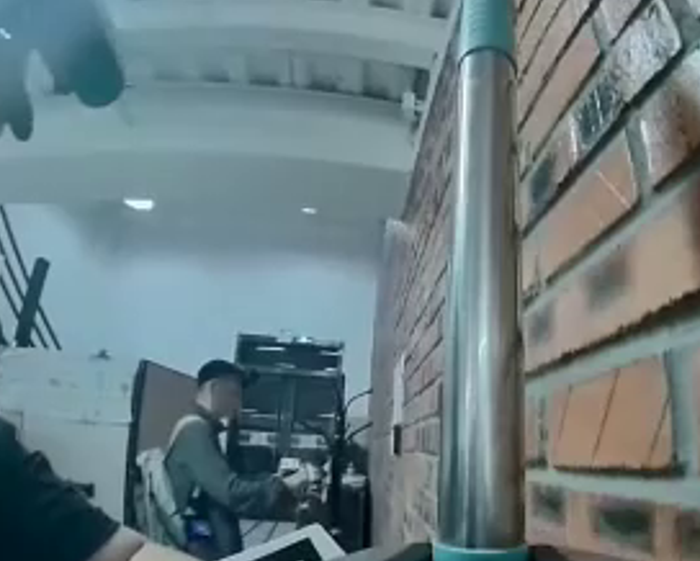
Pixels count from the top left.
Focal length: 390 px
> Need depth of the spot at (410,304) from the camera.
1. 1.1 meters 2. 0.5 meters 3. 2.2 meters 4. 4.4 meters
1
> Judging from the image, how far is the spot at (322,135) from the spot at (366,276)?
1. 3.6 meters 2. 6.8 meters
1
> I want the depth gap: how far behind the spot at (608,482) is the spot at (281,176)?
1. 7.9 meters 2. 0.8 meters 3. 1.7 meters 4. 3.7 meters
3
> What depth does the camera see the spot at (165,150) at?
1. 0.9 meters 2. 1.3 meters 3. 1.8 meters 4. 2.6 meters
3
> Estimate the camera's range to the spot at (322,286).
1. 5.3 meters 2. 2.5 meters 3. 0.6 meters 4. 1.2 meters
1
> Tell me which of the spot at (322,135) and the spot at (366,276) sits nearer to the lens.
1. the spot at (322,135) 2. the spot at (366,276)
1
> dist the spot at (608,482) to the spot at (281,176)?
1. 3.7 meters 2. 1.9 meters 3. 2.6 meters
2
